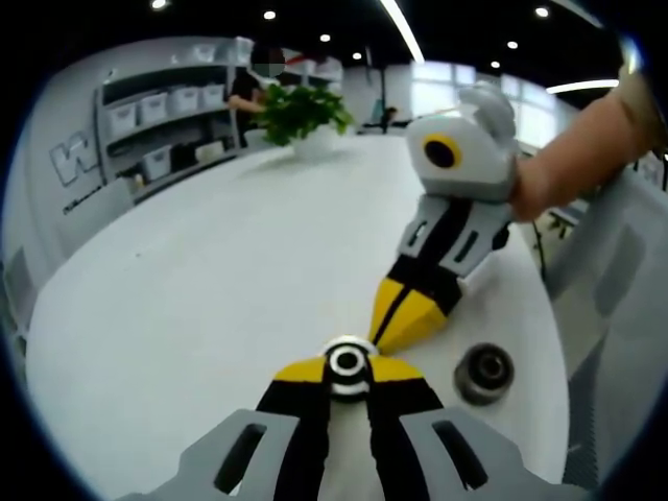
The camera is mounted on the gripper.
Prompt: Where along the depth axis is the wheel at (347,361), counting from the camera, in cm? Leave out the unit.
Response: 12.5

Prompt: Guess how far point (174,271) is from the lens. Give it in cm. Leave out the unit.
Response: 23.5

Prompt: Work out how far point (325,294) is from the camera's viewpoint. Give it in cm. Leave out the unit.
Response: 19.7

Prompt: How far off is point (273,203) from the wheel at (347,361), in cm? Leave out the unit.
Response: 34.4

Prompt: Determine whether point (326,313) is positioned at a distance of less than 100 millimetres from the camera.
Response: No

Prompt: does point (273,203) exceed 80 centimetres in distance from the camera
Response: No

